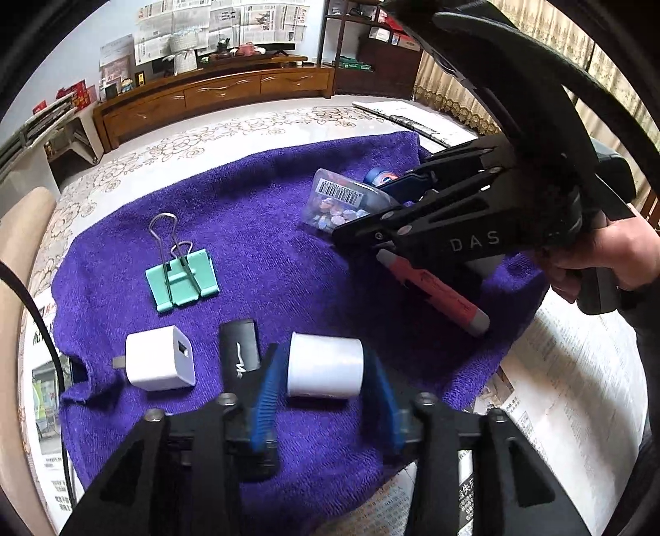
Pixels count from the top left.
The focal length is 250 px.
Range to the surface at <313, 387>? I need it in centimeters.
9.7 centimetres.
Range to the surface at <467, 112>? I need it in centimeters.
169.4 centimetres.
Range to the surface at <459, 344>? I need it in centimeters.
13.6 centimetres.
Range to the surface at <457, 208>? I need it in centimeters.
8.9 centimetres.
